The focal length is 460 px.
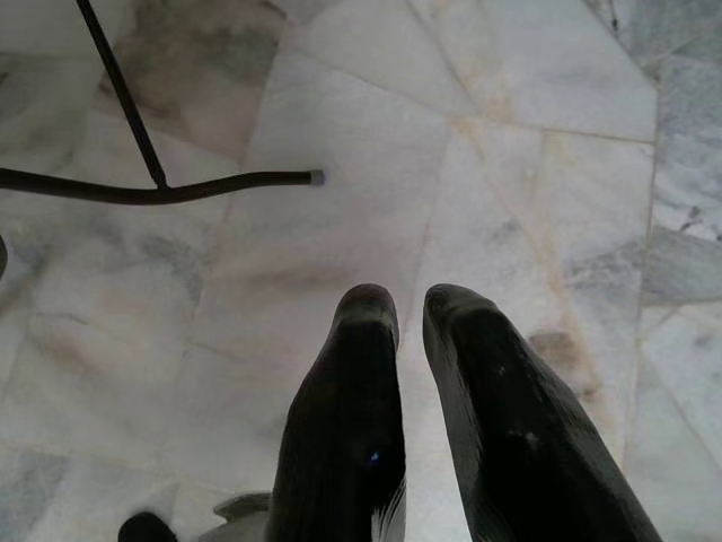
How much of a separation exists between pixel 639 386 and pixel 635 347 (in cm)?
5.5

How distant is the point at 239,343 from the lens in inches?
28.00

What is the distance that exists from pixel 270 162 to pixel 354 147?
0.152m

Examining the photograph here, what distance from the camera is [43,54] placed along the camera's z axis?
0.907 metres

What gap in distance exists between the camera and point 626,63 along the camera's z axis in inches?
30.30

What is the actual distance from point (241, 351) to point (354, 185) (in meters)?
0.323

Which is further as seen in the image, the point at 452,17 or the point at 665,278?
the point at 452,17

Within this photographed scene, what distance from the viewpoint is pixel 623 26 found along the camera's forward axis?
79.1cm

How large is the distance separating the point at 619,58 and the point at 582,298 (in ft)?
1.413

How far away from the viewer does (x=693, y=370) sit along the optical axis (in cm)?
64.6

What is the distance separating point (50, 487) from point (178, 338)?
0.941ft

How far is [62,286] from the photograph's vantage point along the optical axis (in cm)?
77.6

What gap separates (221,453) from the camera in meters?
0.672

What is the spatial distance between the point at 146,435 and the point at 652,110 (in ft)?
3.135

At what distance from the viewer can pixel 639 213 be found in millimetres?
701

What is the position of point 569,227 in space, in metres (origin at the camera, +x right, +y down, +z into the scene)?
(0.316, -0.065, 0.704)

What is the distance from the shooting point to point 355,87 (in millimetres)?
813

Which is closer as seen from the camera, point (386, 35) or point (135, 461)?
point (135, 461)

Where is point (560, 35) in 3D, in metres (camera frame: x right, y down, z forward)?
(0.343, -0.411, 0.796)

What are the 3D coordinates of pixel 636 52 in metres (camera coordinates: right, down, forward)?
(0.464, -0.371, 0.774)
